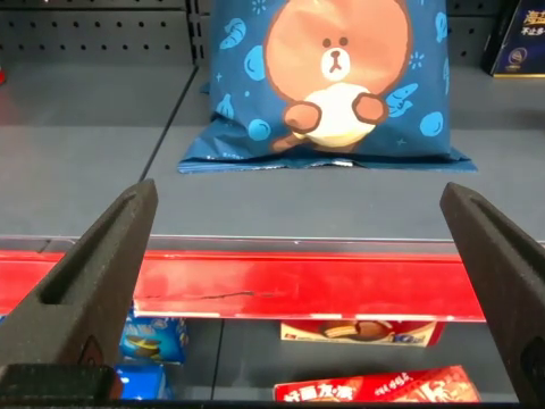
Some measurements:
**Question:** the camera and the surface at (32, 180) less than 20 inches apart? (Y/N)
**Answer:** Y

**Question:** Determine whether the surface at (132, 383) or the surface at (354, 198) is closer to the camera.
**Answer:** The surface at (354, 198)

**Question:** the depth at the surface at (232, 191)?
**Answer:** ~9.3 inches

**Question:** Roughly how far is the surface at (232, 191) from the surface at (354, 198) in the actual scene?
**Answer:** ~3.0 inches

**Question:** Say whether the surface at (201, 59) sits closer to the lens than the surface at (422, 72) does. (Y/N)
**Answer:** N

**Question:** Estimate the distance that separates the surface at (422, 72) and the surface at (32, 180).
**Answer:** ~10.2 inches

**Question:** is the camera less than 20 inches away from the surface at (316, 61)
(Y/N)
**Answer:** Y

